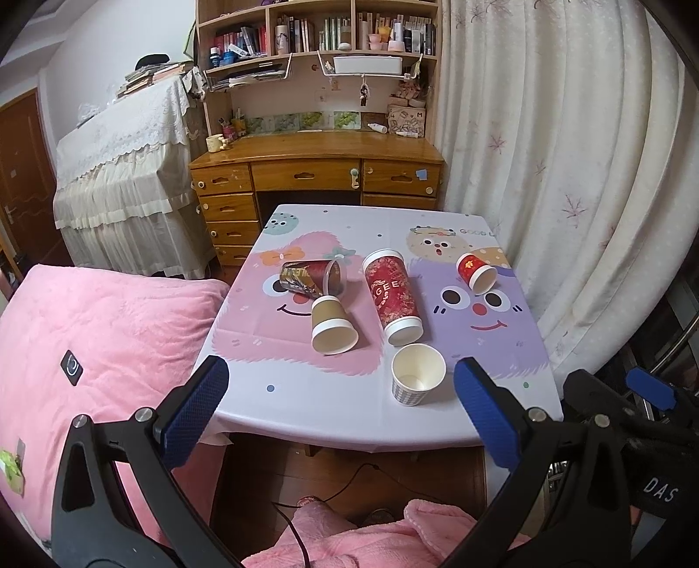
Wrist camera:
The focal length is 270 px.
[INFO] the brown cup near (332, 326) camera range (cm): 43.0
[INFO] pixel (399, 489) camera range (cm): 77.2
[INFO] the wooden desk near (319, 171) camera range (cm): 119.4
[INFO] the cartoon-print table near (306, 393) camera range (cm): 41.2
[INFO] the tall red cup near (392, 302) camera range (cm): 46.7
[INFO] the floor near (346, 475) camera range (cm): 83.3
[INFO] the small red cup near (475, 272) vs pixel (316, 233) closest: small red cup near (475, 272)
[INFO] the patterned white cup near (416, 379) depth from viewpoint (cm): 38.6
